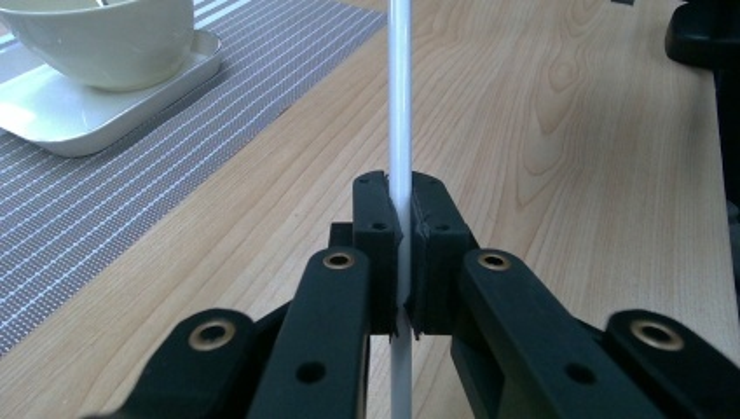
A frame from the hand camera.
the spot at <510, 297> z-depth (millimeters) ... 66
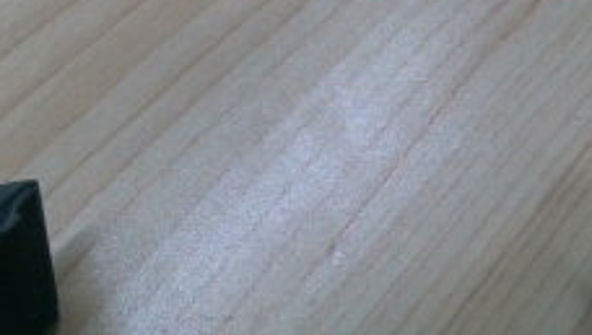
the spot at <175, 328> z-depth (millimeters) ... 94
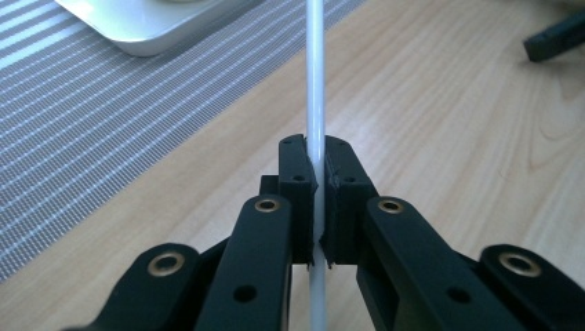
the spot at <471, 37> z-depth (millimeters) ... 235
